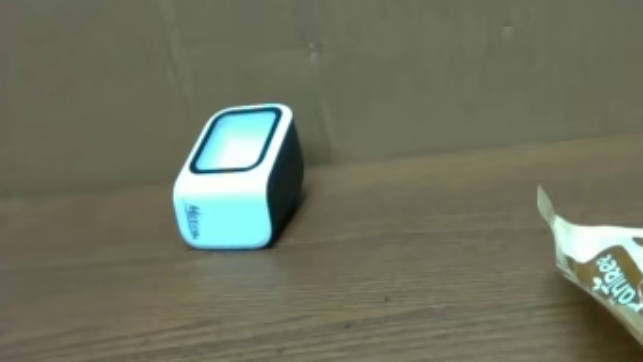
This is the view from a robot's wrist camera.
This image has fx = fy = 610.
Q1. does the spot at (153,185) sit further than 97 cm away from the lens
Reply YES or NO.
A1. NO

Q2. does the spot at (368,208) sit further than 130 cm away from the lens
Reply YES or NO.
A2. NO

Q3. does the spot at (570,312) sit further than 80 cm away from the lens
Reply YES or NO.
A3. NO

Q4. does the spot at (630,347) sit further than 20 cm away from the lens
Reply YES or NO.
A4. YES

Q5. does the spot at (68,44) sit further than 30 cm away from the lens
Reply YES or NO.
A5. YES

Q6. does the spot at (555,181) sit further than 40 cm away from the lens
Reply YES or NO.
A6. YES

